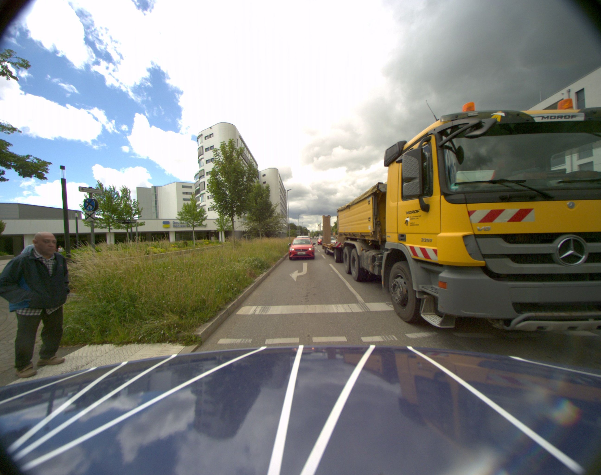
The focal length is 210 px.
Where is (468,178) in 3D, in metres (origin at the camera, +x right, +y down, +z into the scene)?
(3.27, -1.20, 4.15)

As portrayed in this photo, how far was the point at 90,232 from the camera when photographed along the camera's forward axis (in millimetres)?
37308

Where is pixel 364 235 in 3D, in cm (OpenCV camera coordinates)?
(161, -11, 544)

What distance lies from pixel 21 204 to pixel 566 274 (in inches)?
2622

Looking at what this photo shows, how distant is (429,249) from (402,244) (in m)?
0.68

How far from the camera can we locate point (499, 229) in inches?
99.6

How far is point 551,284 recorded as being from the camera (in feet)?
8.04

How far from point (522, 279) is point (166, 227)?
50315 mm

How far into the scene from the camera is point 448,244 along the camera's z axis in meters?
2.53

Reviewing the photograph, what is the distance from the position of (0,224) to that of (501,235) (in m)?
48.8

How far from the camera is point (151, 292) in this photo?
3925 mm

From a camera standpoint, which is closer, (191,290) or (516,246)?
(516,246)

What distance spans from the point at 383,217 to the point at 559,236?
2201 millimetres

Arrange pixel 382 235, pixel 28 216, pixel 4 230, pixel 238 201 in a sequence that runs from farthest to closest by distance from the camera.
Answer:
pixel 28 216 → pixel 4 230 → pixel 238 201 → pixel 382 235

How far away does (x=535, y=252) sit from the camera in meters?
2.45

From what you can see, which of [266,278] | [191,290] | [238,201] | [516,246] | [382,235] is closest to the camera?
[516,246]

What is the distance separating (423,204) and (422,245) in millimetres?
544

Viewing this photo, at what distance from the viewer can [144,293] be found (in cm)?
395

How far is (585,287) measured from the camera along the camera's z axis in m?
2.61

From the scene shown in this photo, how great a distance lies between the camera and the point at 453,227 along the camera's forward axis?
253 cm

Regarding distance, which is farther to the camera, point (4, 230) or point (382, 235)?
point (4, 230)

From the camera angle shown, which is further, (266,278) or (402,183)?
(266,278)

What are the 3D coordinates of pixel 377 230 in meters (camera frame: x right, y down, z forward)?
(1.83, -0.23, 5.08)
